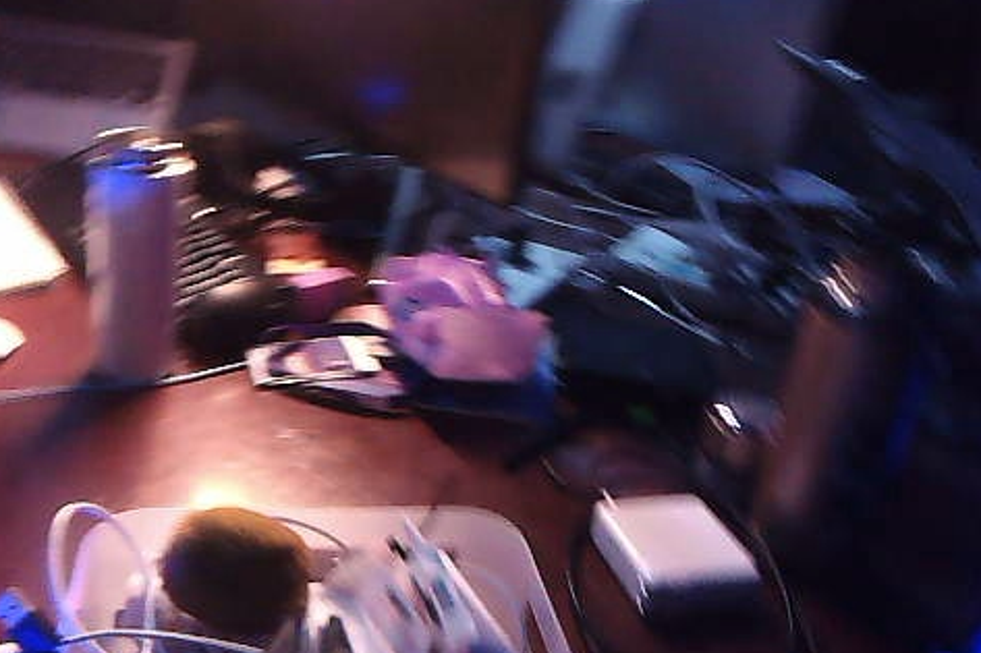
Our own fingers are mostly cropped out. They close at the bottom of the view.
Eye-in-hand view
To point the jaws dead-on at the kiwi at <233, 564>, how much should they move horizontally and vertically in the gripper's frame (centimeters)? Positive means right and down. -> (-7.2, 26.1)
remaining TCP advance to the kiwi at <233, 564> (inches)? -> 9.2
